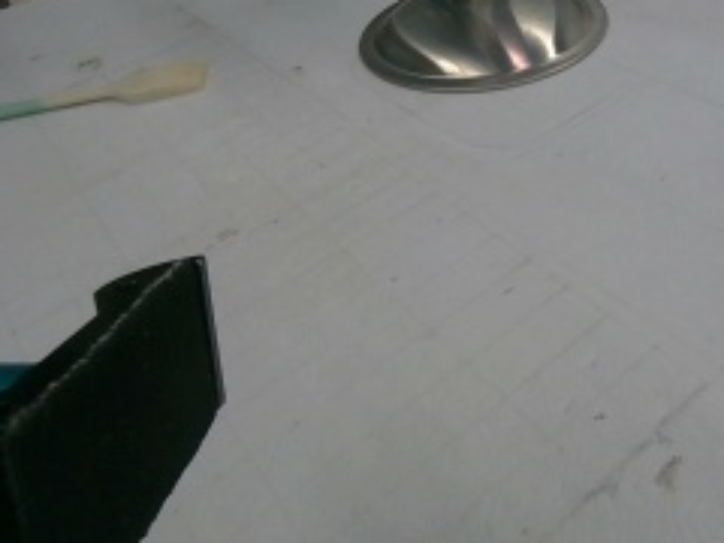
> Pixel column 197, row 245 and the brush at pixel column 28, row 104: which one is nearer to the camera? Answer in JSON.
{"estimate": "pixel column 197, row 245"}
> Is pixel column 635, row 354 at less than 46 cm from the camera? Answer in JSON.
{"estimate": true}
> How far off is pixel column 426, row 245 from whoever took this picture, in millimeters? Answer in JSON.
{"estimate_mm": 258}
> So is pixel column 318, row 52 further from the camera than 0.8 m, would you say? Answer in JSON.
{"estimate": false}
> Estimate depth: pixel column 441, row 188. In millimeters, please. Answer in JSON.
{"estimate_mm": 282}
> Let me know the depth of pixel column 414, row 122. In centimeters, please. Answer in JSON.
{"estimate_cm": 32.4}
